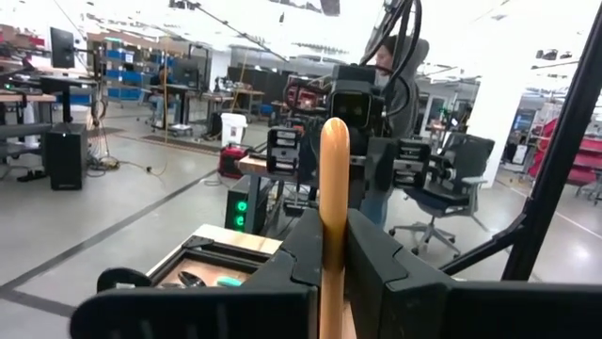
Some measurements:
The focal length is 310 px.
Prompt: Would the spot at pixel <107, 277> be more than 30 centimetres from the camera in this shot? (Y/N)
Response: Y

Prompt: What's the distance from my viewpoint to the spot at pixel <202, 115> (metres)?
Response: 5.624 metres

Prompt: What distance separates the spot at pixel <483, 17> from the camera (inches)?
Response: 179.8 inches

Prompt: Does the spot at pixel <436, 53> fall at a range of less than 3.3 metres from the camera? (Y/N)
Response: N

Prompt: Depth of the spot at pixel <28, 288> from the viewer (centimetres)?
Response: 172.3 centimetres

